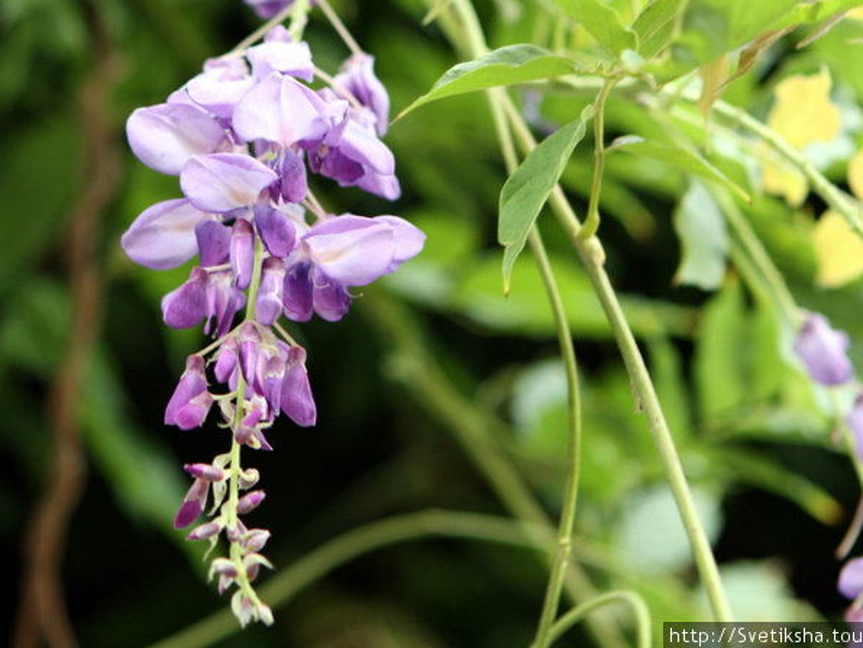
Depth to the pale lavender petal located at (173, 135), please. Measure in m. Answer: Approx. 0.301 m
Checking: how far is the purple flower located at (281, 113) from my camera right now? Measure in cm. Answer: Approx. 29.0 cm
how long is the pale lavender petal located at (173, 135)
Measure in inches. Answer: Approx. 0.7 in
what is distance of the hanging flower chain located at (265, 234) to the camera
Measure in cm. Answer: Approx. 28.8 cm
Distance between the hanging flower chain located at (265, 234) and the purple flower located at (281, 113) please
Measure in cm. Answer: Approx. 2.3 cm
